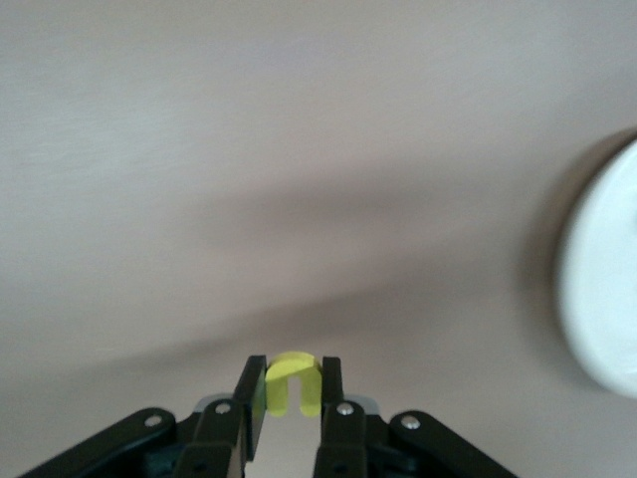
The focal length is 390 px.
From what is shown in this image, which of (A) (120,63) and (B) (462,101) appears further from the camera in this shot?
(B) (462,101)

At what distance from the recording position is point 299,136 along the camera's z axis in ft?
0.718

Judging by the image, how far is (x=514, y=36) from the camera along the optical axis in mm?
227

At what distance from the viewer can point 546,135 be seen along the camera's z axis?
0.242 metres

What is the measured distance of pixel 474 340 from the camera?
0.261 meters

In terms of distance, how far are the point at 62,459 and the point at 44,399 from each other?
16.5 cm

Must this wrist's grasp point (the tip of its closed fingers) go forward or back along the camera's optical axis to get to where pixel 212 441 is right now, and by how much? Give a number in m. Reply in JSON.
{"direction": "back", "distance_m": 0.062}

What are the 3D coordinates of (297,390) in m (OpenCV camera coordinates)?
(-0.014, 0.091, 0.232)

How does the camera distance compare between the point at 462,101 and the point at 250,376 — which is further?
the point at 462,101

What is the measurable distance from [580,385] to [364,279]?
18.9cm

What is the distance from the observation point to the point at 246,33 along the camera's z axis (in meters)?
0.205

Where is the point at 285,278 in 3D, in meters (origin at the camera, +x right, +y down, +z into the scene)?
(-0.022, 0.023, 0.233)

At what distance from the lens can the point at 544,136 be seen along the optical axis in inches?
9.51

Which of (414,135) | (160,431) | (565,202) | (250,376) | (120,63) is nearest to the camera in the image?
(160,431)

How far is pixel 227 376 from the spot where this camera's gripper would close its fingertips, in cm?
9.2

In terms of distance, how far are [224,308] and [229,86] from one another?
0.126m

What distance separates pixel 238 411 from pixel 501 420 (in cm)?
23.6

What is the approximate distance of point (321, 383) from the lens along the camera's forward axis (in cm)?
13.7

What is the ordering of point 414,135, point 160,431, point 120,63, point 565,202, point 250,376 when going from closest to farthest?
point 160,431
point 250,376
point 120,63
point 414,135
point 565,202

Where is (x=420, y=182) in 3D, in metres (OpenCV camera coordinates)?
(0.061, -0.035, 0.235)

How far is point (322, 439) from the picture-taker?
103 millimetres

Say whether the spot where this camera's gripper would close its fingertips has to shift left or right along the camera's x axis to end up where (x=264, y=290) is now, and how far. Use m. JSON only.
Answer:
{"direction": "left", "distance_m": 0.023}

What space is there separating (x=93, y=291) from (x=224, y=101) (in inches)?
5.12

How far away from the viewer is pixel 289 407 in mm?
249

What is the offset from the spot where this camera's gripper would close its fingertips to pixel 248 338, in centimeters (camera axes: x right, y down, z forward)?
(-3.4, 0.0, 7.2)

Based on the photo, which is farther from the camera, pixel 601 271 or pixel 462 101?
pixel 601 271

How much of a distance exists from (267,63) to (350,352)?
180 mm
